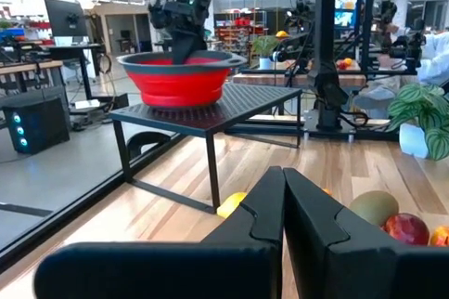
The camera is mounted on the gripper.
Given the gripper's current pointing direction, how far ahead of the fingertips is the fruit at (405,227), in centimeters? 19.9
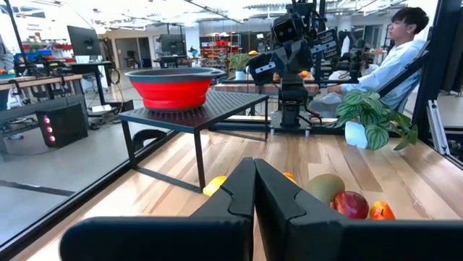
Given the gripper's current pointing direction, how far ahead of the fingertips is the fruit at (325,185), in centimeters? 24.0
